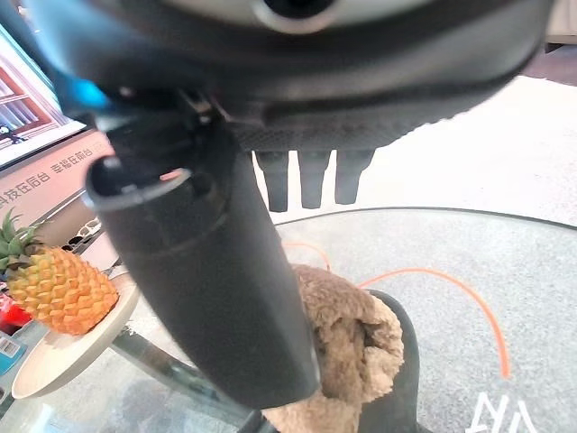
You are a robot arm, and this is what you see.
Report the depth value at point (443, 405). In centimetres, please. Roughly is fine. ~16 cm
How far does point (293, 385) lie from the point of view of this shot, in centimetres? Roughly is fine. ~8 cm
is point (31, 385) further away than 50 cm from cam nope
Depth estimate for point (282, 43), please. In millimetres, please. ~45 mm
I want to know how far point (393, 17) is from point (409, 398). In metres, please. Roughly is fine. ~0.14 m
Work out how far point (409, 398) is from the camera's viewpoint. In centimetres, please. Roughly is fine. ~12 cm
